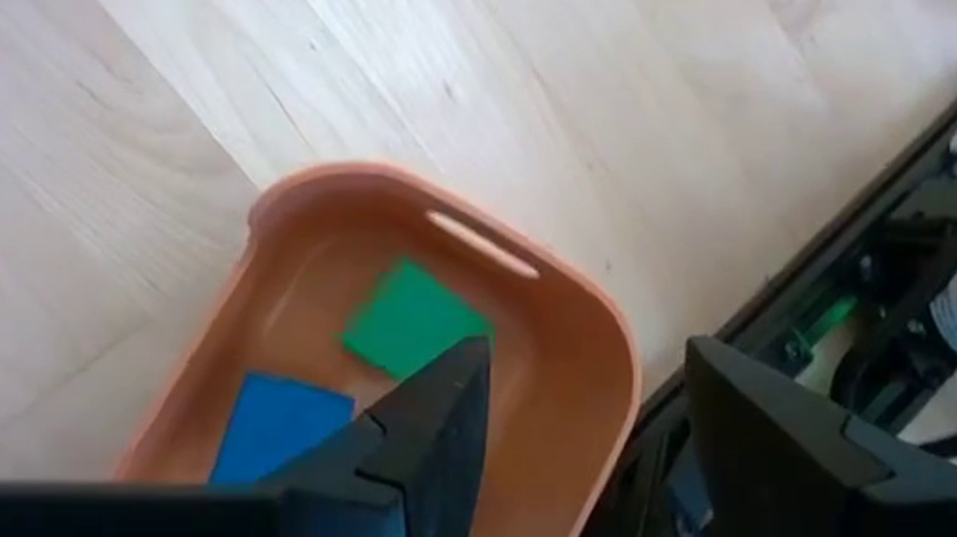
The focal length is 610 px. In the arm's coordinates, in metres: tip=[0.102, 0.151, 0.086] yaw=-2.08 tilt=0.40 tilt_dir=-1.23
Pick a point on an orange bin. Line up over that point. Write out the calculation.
Orange bin: pixel (572, 335)
Spot straight below the gripper: (485, 290)
Offset right in the image ~ 0.022 m
Offset up in the image ~ -0.012 m
Image right, in the arm's axes = (cos(yaw), sin(yaw)) = (cos(-2.08), sin(-2.08)) = (-0.487, -0.873)
Image up, in the arm's axes = (-sin(yaw), cos(yaw)) = (0.873, -0.487)
Move = offset right * image right + offset up * image up = 0.022 * (-0.487, -0.873) + (-0.012) * (0.873, -0.487) = (-0.021, -0.013) m
Target = tip + move = (0.102, 0.151) + (-0.021, -0.013) = (0.081, 0.138) m
Length of the move = sqrt((-0.021)**2 + (-0.013)**2) = 0.025 m
Lined up before moving (within 0.02 m)? 0.025 >= 0.02, so no
